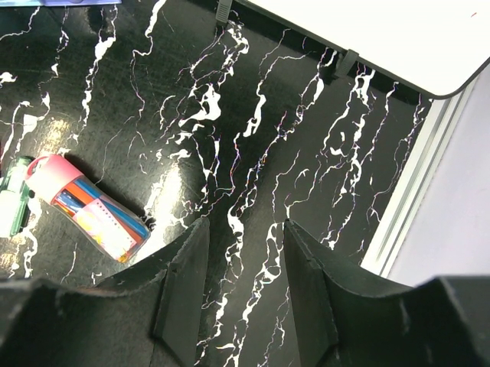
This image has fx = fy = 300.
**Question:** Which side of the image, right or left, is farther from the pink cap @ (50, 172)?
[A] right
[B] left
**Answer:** [A]

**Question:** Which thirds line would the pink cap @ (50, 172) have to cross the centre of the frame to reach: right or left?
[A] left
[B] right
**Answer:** [B]

